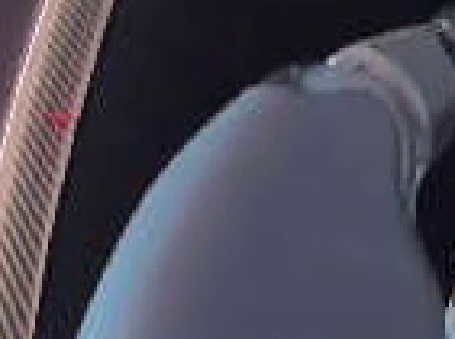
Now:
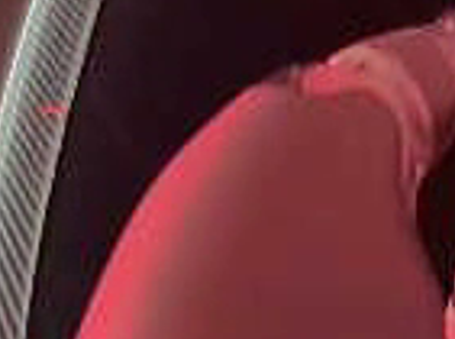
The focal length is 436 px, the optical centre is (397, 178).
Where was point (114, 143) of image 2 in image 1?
[123, 153]
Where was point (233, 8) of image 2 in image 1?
[244, 18]
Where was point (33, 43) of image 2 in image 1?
[42, 50]
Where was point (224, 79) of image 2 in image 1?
[234, 90]
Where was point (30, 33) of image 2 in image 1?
[39, 41]
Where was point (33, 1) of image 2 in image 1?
[43, 8]
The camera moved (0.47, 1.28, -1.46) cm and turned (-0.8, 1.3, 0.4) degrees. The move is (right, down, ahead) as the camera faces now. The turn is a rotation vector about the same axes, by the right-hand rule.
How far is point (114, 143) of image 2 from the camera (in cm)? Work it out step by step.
Match in image 1: (123, 153)
Lens distortion: too large to triangulate
Estimated depth ≈ 101.4 cm
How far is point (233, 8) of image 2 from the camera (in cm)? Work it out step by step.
Match in image 1: (244, 18)
Lens distortion: too large to triangulate
Estimated depth ≈ 94.4 cm
